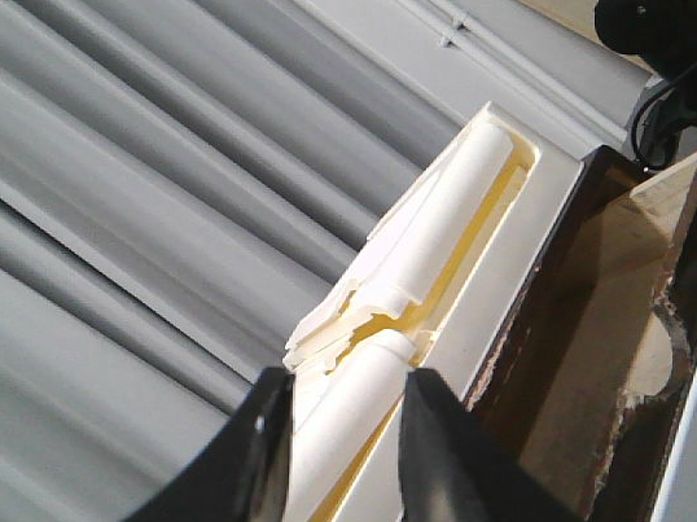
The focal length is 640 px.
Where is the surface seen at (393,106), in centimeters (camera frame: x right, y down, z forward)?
(7.4, -25.4, 104.0)

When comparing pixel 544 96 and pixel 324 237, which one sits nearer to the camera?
pixel 324 237

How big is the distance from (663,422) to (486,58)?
0.961 metres

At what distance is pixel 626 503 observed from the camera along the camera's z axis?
0.740 feet

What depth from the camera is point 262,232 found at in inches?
36.02

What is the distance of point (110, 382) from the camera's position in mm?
776

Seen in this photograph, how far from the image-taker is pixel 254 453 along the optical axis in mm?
77

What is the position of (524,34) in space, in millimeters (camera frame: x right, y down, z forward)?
(324, -418, 1167)

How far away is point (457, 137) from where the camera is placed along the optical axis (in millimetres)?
441

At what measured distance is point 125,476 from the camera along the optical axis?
2.528ft

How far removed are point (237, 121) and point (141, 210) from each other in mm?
198

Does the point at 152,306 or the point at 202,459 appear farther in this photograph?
the point at 152,306

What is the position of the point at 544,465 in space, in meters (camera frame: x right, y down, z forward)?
(0.117, 0.121, 0.390)

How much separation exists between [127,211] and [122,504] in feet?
1.185

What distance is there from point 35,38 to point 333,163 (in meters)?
0.453

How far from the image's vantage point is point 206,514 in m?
0.066

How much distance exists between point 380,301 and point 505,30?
37.97 inches

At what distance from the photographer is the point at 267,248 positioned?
884mm

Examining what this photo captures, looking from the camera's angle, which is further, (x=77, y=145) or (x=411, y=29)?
(x=411, y=29)

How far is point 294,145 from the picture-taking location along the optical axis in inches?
39.27

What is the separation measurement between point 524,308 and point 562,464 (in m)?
0.099

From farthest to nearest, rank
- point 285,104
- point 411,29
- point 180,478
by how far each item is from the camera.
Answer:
1. point 411,29
2. point 285,104
3. point 180,478

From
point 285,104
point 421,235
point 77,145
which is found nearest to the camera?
point 421,235
